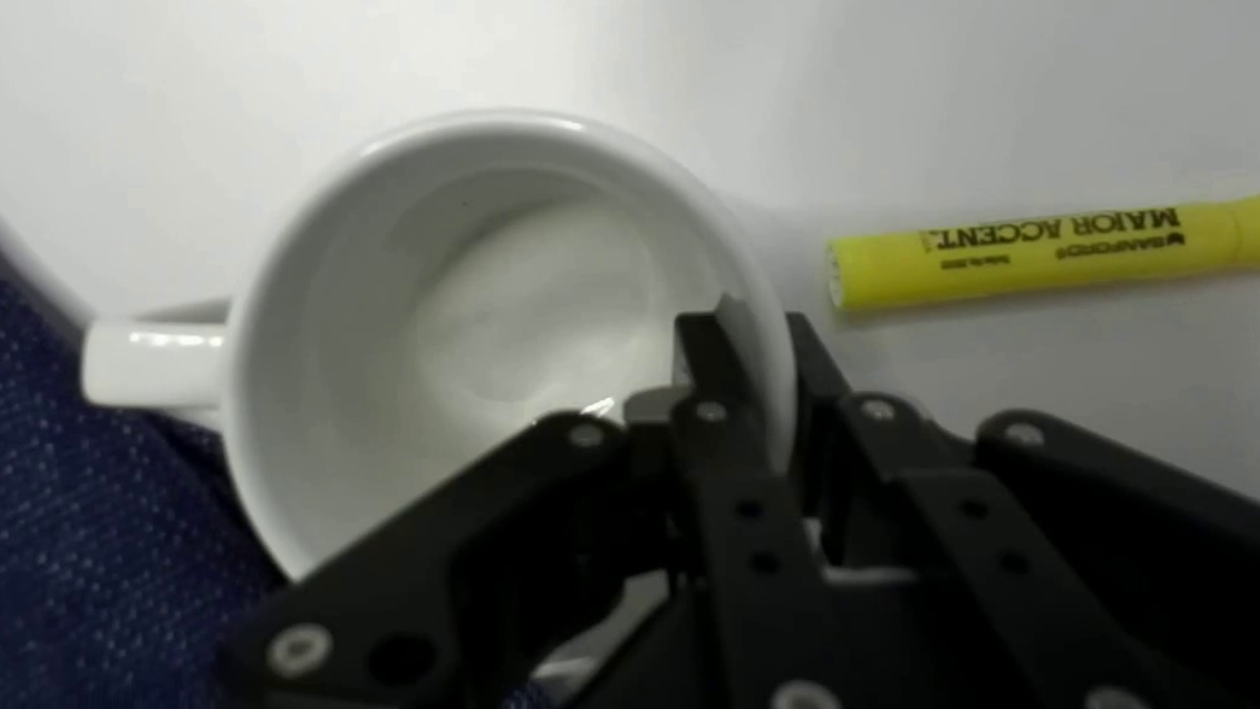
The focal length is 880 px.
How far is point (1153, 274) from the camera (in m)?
0.211
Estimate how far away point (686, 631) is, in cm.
8.7
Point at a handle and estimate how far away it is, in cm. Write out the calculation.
Location: (151, 361)
Edge pixels: (151, 408), (154, 323)
Size in pixels = √((154 - 151)² + (408 - 323)²) = 85 px
Real size ≈ 1.5 cm
Distance = focal length · real size / size in pixels = 880 · 1.5 / 85 = 15.5 cm
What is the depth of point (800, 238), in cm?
22.5
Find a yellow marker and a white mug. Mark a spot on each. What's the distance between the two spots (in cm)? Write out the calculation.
Yellow marker: pixel (991, 258), depth ≈ 20.8 cm
White mug: pixel (478, 276), depth ≈ 21.6 cm
Difference across the image ≈ 12.2 cm
Depth difference = 21.6 - 20.8 = 0.8 cm
Distance = √(difference across the image² + depth difference²) = √(12.2² + 0.8²) = 12.2 cm
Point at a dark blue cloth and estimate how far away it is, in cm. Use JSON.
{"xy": [33, 562], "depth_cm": 19.4}
